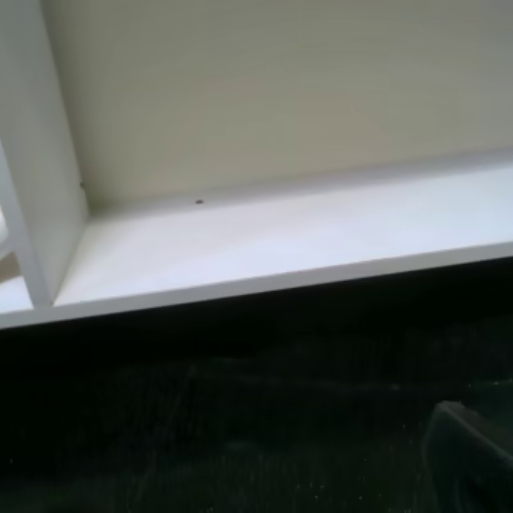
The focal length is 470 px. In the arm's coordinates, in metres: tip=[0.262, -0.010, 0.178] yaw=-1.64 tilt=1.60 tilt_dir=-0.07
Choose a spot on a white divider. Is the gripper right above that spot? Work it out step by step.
White divider: pixel (14, 157)
Where the gripper would land: below the picture
Offset right in the picture ≈ -0.121 m
Offset up in the picture ≈ 0.209 m
Picture right, in the arm's axes = (cos(yaw), sin(yaw)) = (cos(-1.64), sin(-1.64)) = (-0.069, -0.998)
Picture up, in the arm's axes = (-sin(yaw), cos(yaw)) = (0.998, -0.069)
Move = offset right × picture right + offset up × picture up = -0.121 × (-0.069, -0.998) + 0.209 × (0.998, -0.069) = (0.217, 0.106) m
Target = tip + move = (0.262, -0.010) + (0.217, 0.106) = (0.479, 0.096) m
Length of the move = √(0.217² + 0.106²) = 0.242 m
Lined up (within 0.02 m)? 0.242 ≥ 0.02, so no
